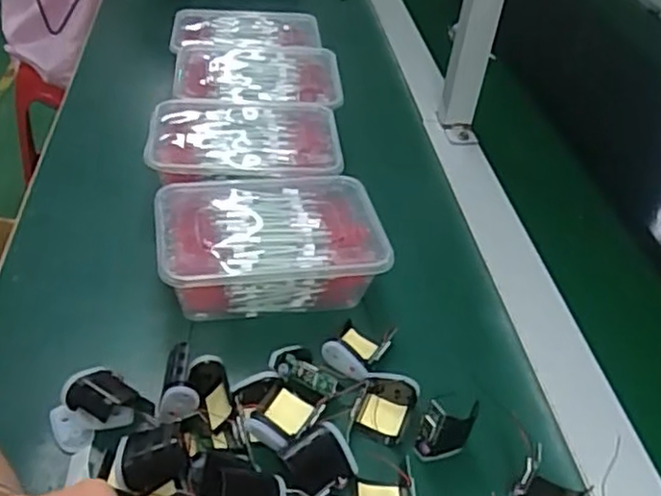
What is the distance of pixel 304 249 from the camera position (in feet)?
1.587

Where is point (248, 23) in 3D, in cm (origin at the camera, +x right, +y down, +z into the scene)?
(-9.5, -25.9, 76.8)

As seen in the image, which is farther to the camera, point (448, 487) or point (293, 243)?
point (293, 243)

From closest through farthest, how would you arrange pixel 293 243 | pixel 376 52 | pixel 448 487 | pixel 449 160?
pixel 448 487
pixel 293 243
pixel 449 160
pixel 376 52

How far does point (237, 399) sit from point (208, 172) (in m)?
0.200

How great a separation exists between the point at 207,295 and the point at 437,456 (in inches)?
7.26

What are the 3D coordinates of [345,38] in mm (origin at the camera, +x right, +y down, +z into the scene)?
(21, -313, 1009)

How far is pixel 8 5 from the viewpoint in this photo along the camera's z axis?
49.91 inches

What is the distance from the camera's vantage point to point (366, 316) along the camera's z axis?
510 millimetres

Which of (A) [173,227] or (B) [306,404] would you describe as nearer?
(B) [306,404]

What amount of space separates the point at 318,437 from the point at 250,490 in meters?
0.052

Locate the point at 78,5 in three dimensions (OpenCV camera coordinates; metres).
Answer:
(-0.448, -0.431, 1.156)

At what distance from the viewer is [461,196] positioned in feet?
2.192

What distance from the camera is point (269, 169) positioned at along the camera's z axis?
1.827 feet

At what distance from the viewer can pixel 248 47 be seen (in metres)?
0.708

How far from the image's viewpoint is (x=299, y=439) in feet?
1.297

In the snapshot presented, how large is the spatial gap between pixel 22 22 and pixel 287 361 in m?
1.103

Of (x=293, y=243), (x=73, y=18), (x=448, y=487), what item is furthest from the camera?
(x=73, y=18)

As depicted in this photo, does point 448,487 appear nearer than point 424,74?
Yes

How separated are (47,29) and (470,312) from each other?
103.9 centimetres

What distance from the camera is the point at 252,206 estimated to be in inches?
20.46

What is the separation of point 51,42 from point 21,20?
92mm

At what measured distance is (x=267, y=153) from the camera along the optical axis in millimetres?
572
